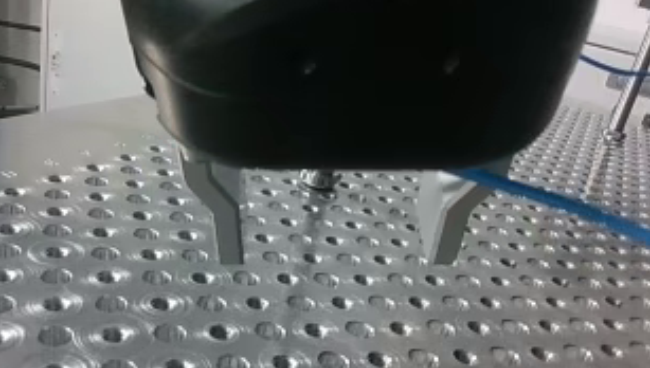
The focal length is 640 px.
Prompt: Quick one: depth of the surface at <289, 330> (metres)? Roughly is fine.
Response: approx. 0.18 m

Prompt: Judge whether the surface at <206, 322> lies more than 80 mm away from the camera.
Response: yep

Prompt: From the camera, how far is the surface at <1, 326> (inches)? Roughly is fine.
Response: approx. 6 in

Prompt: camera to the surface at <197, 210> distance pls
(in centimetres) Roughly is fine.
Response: approx. 24 cm

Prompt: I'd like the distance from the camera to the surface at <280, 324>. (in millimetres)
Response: approx. 184 mm

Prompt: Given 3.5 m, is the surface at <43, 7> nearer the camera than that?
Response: yep

